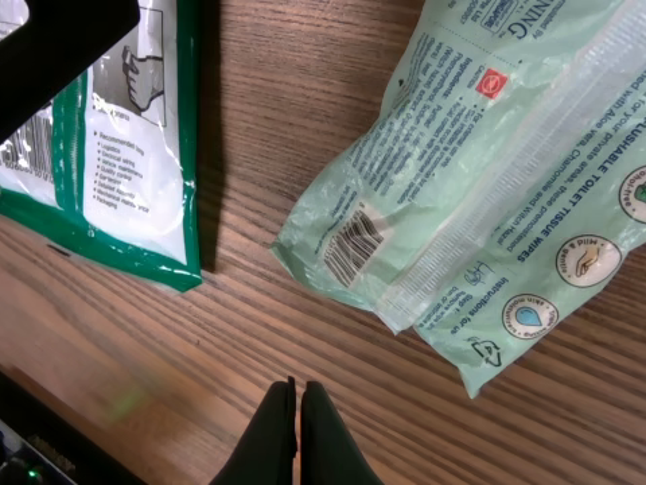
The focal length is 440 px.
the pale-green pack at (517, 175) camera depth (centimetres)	10
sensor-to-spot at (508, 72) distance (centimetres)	10
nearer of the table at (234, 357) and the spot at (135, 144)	spot at (135, 144)
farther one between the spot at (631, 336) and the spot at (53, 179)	spot at (53, 179)
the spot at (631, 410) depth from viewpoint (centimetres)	13
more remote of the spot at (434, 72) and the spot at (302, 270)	spot at (302, 270)
